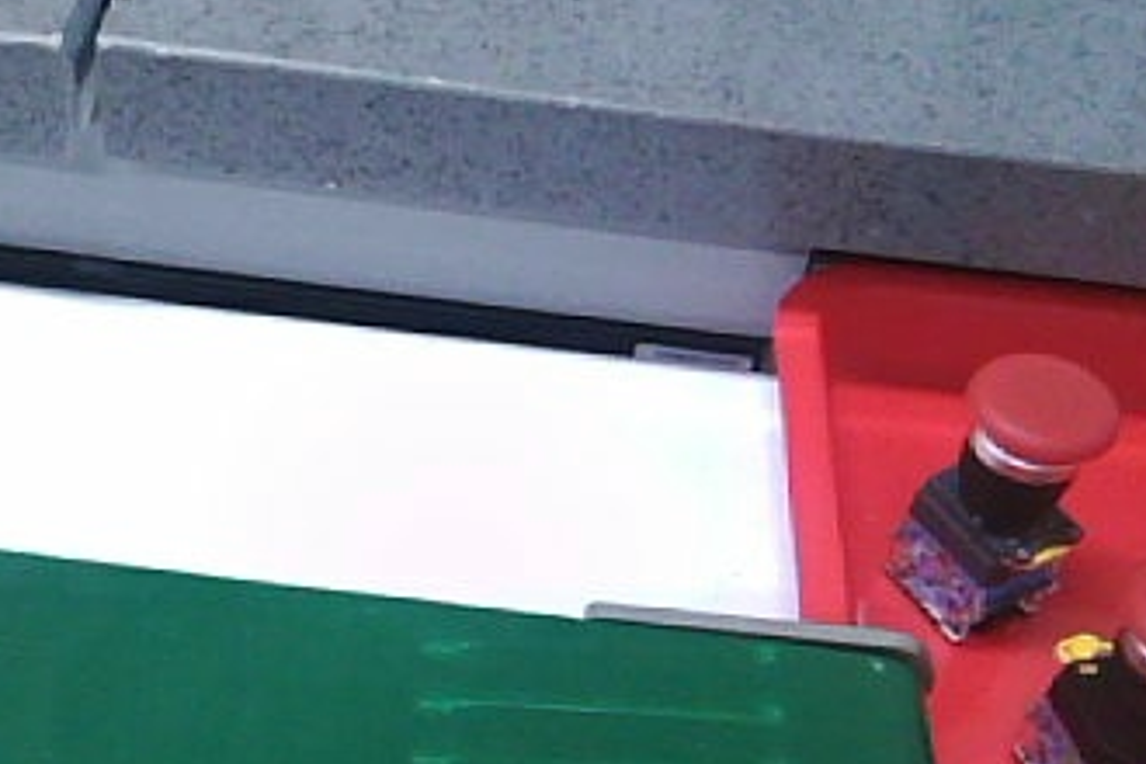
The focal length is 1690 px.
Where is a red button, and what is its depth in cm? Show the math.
Pixel: (1050, 414)
Edges: (974, 411), (1119, 411)
Size in pixels = 1119 - 974 = 145 px
Physical size ≈ 3.6 cm
Depth = focal length × physical size / size in pixels = 1690 × 3.6 / 145 = 42.0 cm
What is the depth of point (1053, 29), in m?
0.53
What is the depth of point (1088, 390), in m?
0.44
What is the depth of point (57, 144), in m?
0.51
